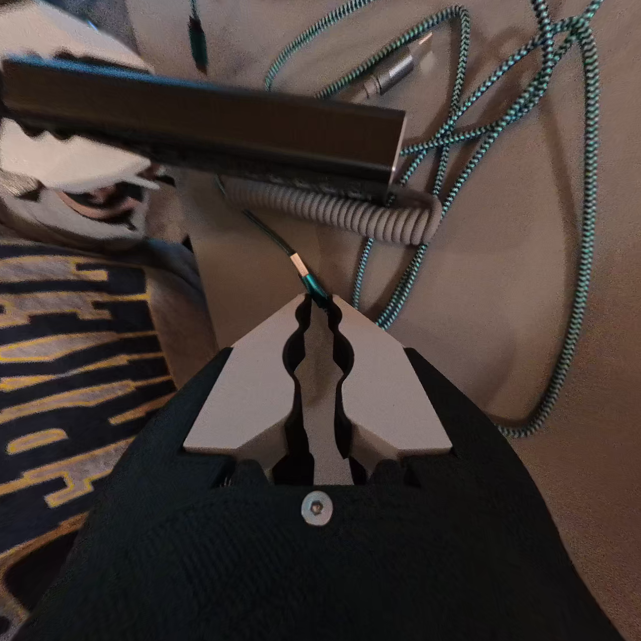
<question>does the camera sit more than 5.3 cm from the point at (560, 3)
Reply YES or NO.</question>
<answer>YES.</answer>
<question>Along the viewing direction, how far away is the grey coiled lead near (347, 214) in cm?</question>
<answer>Looks like 14.4 cm.</answer>
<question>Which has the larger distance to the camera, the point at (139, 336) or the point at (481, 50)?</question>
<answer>It would be the point at (139, 336).</answer>
